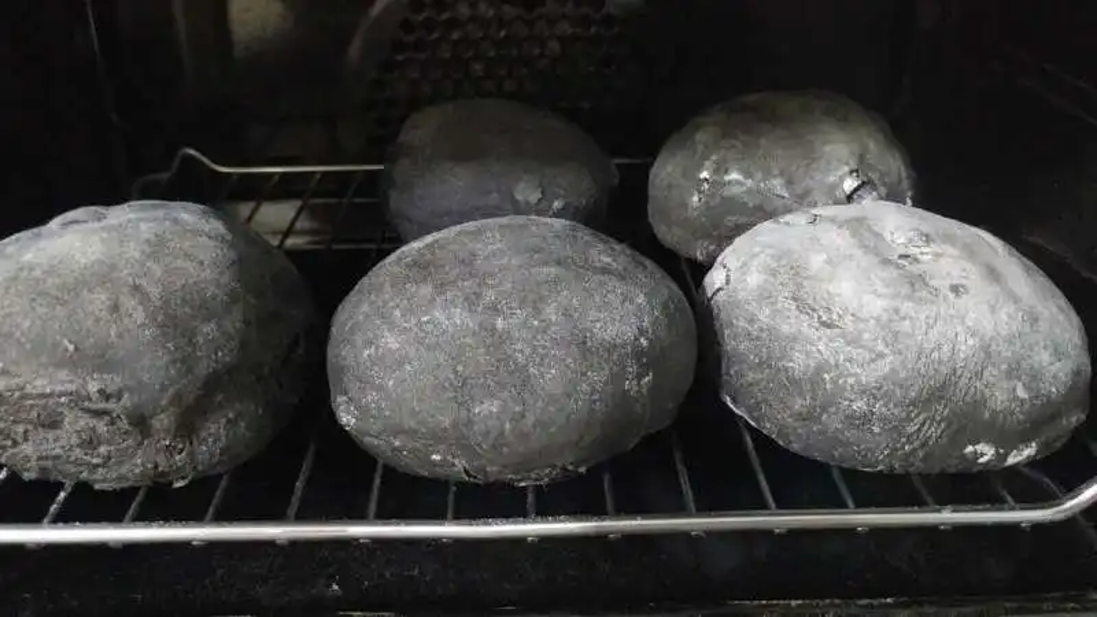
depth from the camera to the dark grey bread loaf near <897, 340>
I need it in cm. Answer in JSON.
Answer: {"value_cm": 56.2}
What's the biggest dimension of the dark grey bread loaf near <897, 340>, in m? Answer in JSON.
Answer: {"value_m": 0.145}
